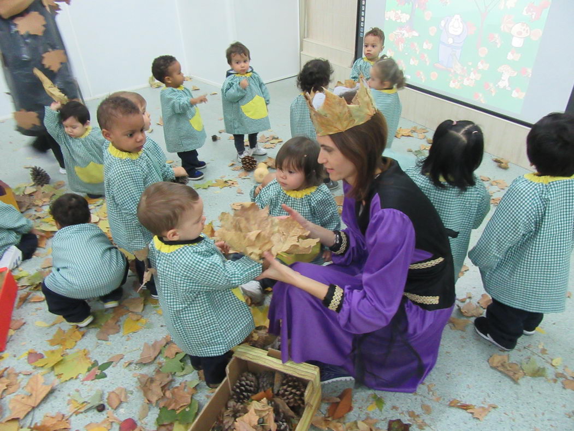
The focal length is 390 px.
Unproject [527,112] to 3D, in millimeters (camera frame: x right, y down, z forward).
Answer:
(2456, -1044, 4008)

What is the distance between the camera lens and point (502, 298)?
222cm

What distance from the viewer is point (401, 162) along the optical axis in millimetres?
3400

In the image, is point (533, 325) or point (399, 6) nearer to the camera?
point (533, 325)

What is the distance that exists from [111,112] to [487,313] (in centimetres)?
258

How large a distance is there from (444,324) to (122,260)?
2028mm

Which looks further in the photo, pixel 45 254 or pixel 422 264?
pixel 45 254

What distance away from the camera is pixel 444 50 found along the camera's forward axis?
15.2ft

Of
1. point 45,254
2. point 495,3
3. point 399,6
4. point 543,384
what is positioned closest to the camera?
point 543,384

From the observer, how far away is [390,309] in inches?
64.7

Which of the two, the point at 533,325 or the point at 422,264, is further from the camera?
the point at 533,325

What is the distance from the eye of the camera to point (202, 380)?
7.39 ft

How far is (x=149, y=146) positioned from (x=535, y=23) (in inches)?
145

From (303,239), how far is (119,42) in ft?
21.0

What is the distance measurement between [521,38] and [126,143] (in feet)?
12.4

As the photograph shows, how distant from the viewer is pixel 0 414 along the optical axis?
2.12 meters

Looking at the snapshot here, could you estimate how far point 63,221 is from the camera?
102 inches

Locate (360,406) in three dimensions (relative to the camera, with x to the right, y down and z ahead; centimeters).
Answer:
(39, 101, 209)

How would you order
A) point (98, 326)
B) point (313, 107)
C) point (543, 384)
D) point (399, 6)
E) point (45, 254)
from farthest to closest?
point (399, 6) → point (45, 254) → point (98, 326) → point (543, 384) → point (313, 107)

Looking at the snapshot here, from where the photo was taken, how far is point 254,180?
4242mm

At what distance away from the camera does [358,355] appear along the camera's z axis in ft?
6.34

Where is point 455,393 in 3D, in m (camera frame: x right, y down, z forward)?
(0.91, 0.96, 2.13)

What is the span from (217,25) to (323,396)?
238 inches
